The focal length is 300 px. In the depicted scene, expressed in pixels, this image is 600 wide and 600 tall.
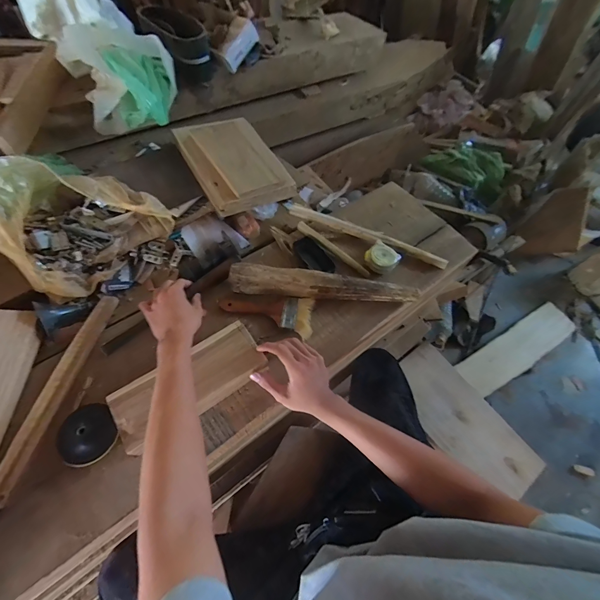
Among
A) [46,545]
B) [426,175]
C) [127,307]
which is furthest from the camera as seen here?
[426,175]

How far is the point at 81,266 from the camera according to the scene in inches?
22.34

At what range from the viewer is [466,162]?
61.23 inches

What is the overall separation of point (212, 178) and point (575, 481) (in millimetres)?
1538

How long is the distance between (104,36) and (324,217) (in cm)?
60.6

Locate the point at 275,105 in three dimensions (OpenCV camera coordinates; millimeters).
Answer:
(-91, -709, 1085)

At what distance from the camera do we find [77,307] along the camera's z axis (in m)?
0.562

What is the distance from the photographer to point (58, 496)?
1.399 ft

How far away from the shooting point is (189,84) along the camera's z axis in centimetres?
85.3

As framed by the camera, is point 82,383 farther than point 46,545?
Yes

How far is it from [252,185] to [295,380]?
0.415 m

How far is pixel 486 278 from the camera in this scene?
1.426 metres

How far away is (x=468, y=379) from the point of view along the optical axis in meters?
1.151

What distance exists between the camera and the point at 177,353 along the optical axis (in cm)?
43.7

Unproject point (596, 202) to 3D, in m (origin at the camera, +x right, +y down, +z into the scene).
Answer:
(1.699, -0.557, 1.705)

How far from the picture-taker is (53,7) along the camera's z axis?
0.621 metres

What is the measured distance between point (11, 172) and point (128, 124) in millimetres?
285

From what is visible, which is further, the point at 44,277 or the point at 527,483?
the point at 527,483

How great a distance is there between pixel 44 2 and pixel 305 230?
0.698 meters

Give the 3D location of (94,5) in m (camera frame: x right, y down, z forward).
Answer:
(-0.429, -0.617, 0.623)

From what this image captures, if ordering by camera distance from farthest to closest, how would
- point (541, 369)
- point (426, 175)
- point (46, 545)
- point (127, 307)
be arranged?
point (426, 175)
point (541, 369)
point (127, 307)
point (46, 545)

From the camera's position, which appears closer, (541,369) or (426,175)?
(541,369)

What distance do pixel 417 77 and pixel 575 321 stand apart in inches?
51.29
